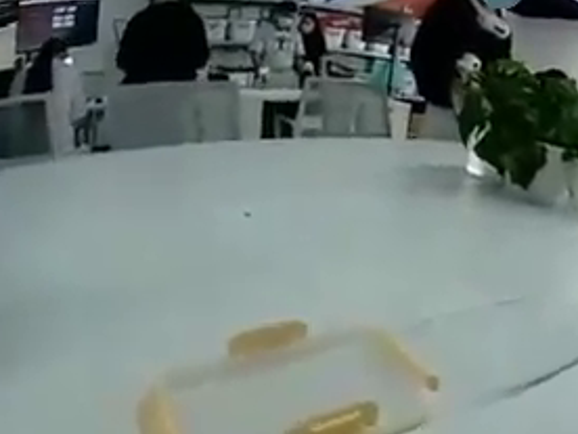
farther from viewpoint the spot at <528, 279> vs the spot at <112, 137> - the spot at <112, 137>
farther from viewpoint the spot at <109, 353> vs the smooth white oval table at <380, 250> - the smooth white oval table at <380, 250>
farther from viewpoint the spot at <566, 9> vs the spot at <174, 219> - the spot at <566, 9>
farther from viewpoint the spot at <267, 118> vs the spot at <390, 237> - the spot at <267, 118>
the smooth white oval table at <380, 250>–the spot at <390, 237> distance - 4.5 centimeters
